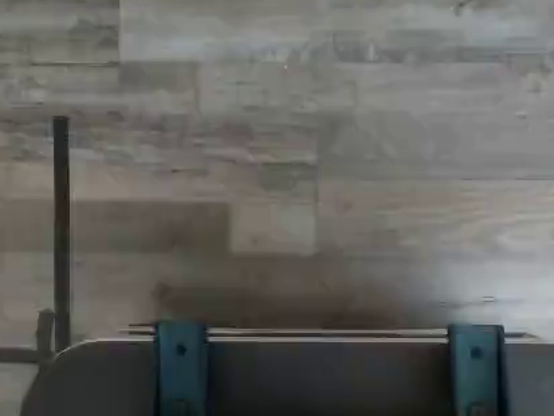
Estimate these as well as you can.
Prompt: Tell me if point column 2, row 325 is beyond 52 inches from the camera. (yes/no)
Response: No.

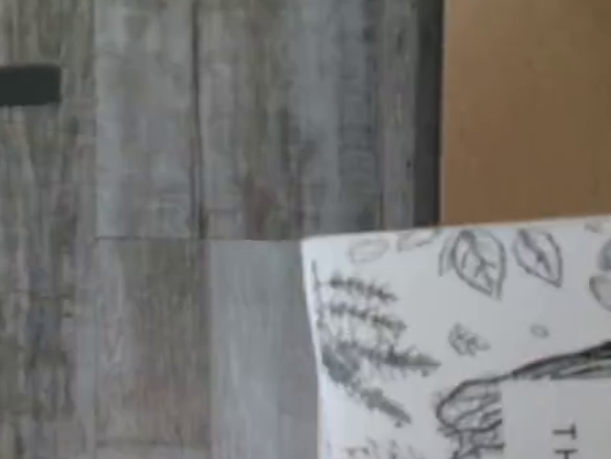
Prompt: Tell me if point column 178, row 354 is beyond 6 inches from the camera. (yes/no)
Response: Yes.

